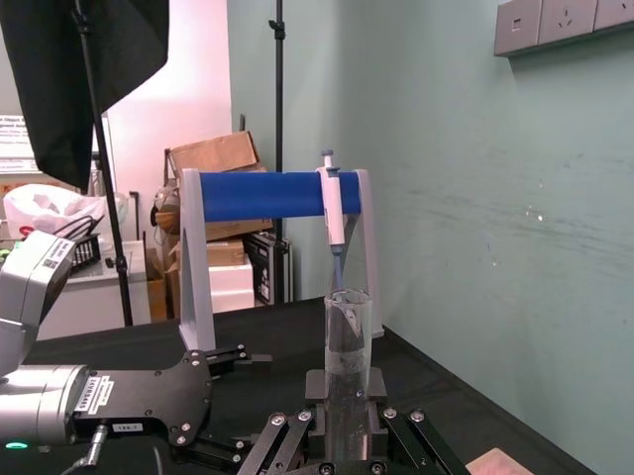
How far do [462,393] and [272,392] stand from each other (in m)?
0.250

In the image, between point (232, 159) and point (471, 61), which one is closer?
point (471, 61)

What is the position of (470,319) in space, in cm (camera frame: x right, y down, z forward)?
(34.1, 17.3, 89.0)

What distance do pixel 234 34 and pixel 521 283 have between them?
2.165 meters

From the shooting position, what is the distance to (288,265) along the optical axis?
1754 millimetres

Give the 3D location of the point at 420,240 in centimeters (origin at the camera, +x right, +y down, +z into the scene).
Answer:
(25.8, -0.7, 101.1)

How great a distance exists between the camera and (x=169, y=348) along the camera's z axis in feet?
1.974

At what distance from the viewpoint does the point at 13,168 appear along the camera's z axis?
2.247 metres

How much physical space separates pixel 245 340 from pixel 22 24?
33.31 inches

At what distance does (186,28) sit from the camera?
7.513 ft

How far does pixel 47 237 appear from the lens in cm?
22.7

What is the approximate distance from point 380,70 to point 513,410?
906mm

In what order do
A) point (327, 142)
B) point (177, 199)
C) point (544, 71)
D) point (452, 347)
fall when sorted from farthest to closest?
point (177, 199) → point (327, 142) → point (452, 347) → point (544, 71)

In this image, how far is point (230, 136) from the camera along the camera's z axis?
5.672 feet

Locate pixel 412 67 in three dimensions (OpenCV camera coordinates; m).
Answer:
(0.229, -0.440, 0.968)

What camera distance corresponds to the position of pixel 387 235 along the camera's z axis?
1.139 meters

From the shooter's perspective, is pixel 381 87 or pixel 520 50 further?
pixel 381 87

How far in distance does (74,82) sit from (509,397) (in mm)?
1241

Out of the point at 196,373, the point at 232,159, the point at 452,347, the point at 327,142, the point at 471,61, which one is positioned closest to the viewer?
the point at 196,373

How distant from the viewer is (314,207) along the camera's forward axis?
613 mm

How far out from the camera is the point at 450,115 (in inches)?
34.49

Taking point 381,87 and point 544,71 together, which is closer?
point 544,71
